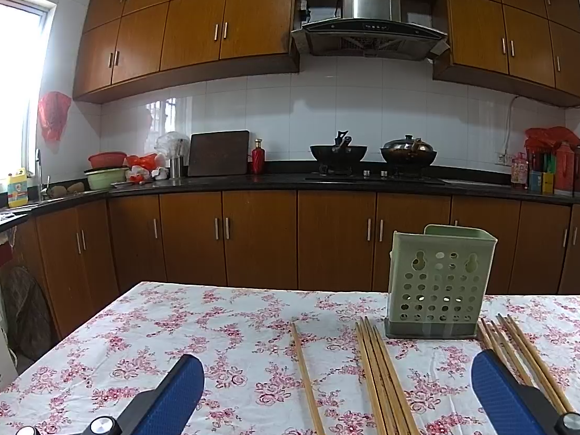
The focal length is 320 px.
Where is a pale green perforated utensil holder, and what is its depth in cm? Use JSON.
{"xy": [439, 273], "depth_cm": 38.3}
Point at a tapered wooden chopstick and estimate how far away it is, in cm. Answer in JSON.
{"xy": [297, 342], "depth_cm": 39.0}
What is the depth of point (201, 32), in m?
1.392
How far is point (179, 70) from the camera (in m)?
1.510
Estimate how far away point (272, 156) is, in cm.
196.6
